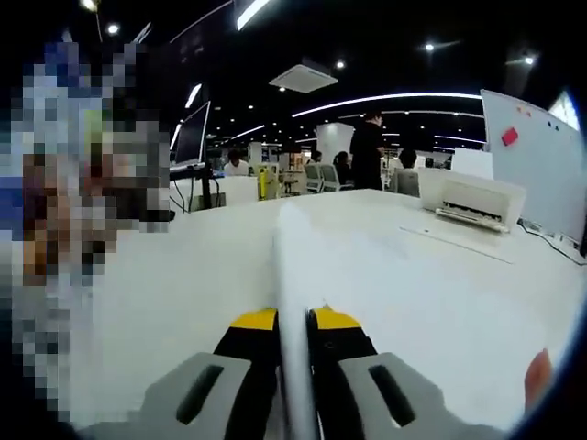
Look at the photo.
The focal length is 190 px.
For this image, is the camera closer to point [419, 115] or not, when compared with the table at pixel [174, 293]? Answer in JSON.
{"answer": false}

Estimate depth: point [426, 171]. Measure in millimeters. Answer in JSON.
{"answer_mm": 518}

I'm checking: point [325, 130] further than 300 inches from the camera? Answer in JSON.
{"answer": false}

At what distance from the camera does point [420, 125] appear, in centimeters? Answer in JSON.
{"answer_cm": 446.9}

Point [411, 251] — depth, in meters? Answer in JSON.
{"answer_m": 0.266}

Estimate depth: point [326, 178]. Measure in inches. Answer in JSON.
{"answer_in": 124.5}

